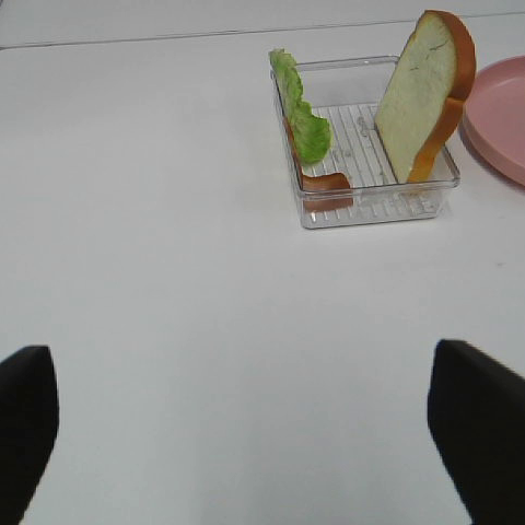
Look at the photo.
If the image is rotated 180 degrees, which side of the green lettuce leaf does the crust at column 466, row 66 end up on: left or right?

left

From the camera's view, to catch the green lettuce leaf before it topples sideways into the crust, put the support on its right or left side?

right

